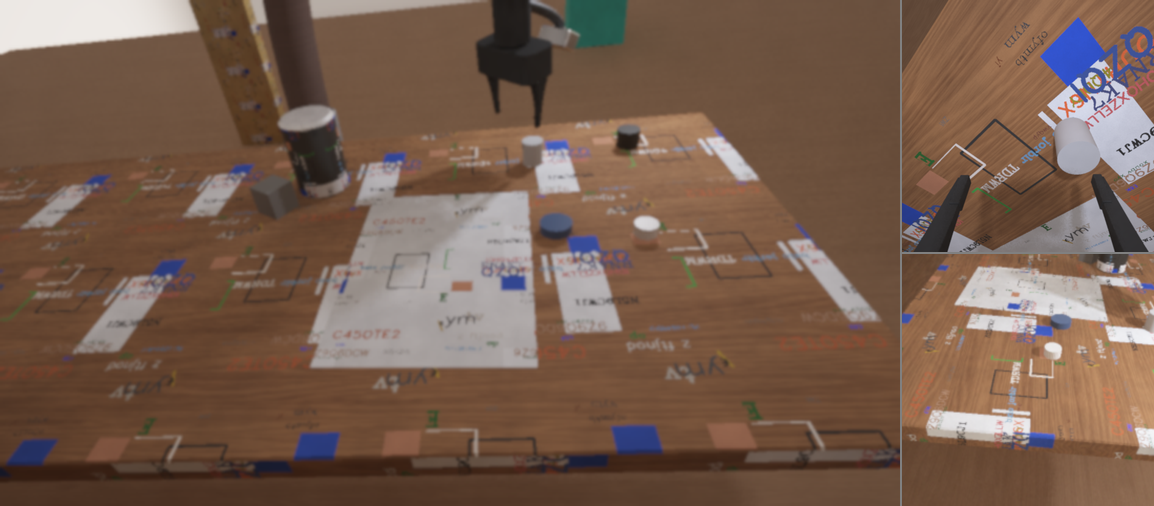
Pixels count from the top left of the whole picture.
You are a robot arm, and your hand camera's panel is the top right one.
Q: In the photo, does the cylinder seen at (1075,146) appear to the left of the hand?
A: No.
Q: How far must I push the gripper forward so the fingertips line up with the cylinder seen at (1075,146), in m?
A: Around 0.021 m.
